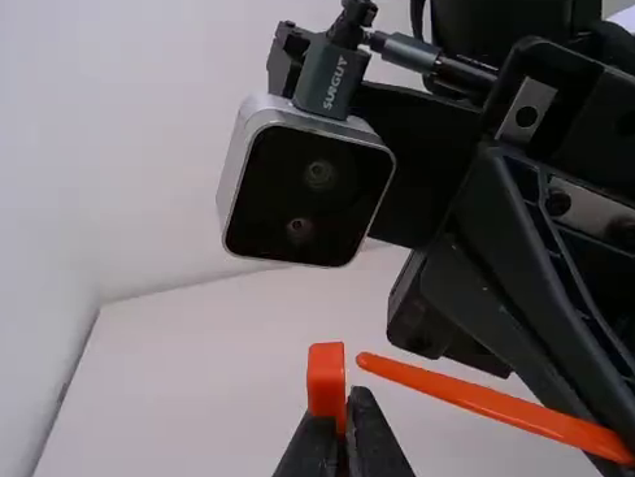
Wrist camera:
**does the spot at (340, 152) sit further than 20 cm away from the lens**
no

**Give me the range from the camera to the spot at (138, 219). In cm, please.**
90.1 cm or so.

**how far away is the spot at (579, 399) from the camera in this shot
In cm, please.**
Approximately 9.0 cm.

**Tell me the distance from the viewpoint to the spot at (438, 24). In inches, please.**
Looks like 8.3 in.

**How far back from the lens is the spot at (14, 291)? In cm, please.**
Maybe 68.6 cm.

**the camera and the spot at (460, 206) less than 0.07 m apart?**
no

